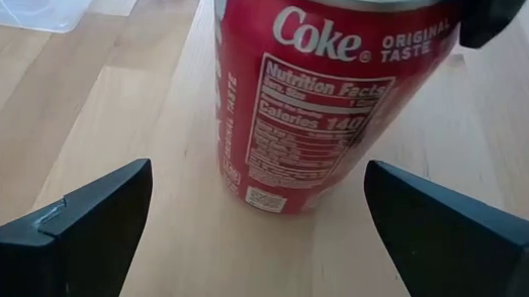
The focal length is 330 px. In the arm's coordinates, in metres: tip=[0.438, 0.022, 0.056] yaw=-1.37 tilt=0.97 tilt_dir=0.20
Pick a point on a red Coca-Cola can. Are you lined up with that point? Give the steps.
Red Coca-Cola can: at (340, 3)
Where the gripper would land if lowered straight down: (239, 230)
Error right in the picture ≈ 0.016 m
Error up in the picture ≈ 0.012 m
Picture right, in the arm's axes = (cos(yaw), sin(yaw)) = (cos(-1.37), sin(-1.37)) = (0.199, -0.980)
Picture up, in the arm's axes = (-sin(yaw), cos(yaw)) = (0.980, 0.199)
Move = error right × picture right + error up × picture up = 0.016 × (0.199, -0.980) + 0.012 × (0.980, 0.199) = (0.015, -0.013) m
Goal = tip + move = (0.438, 0.022) + (0.015, -0.013) = (0.453, 0.009) m
Length of the move = √(0.015² + (-0.013)²) = 0.01985 m
Lined up (within 0.02 m)? 0.01985 < 0.02, so yes
